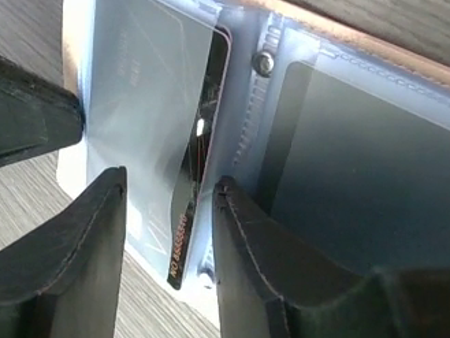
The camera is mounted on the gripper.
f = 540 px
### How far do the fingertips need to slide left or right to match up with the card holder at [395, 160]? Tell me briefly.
48 mm to the right or so.

